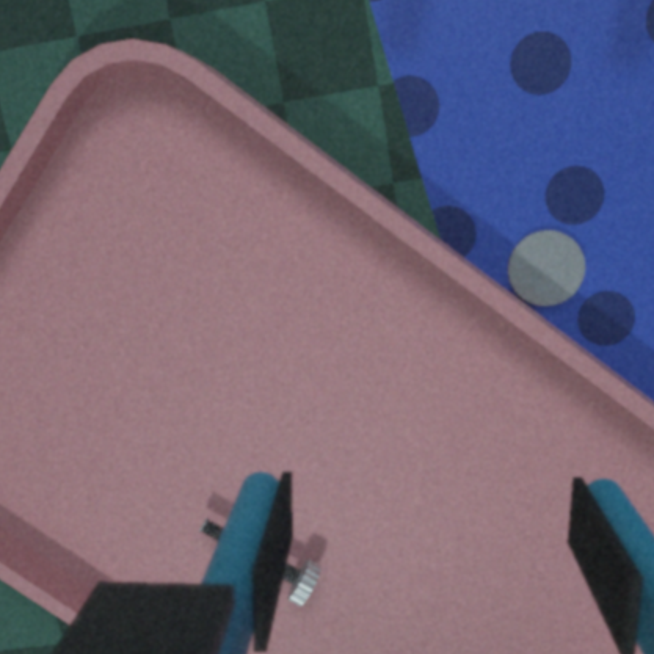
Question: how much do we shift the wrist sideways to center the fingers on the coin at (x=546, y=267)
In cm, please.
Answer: right by 4.2

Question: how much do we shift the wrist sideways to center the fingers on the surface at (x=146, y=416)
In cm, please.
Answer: left by 8.6

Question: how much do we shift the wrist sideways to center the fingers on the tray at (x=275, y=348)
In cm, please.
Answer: left by 4.3

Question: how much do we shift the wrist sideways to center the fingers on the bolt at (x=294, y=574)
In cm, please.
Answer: left by 3.8

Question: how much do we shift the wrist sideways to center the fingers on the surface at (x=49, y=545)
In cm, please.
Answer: left by 12.4

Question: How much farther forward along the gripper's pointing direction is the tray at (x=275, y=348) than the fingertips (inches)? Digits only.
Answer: 4.1

